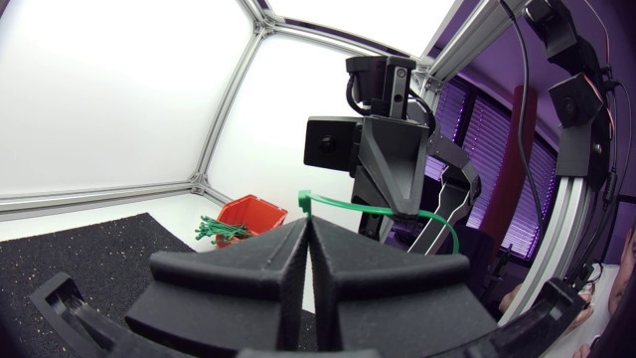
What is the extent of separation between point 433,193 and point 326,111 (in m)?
1.348

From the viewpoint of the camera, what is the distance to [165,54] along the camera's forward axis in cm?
49.3

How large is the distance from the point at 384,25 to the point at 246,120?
2.017 ft

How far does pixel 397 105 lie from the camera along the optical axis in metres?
0.156

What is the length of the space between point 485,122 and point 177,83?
3.071 metres

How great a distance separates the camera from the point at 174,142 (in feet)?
2.250

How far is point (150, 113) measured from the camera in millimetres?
536

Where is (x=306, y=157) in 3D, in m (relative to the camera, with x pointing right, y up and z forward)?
(-0.002, 0.004, 0.207)

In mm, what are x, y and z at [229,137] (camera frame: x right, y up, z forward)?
(-323, 100, 873)

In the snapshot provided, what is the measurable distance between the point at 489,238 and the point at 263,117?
122.7 cm

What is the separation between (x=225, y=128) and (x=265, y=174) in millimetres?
259

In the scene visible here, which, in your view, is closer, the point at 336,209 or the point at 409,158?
the point at 409,158

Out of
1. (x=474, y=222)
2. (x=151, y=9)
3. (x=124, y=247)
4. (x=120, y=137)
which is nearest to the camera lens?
(x=124, y=247)

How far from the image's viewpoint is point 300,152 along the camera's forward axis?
0.826m

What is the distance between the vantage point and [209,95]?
2.538 ft

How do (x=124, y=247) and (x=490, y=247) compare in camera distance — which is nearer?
(x=124, y=247)

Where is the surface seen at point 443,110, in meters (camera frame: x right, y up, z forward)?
(1.569, 0.598, 2.241)

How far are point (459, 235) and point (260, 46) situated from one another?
1230mm

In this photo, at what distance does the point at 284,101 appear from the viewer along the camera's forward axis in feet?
2.742

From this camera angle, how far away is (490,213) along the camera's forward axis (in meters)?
1.720

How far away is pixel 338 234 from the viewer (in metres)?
0.076

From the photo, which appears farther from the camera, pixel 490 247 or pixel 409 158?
pixel 490 247

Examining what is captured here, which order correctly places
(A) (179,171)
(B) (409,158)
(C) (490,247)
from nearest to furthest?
(B) (409,158) < (A) (179,171) < (C) (490,247)
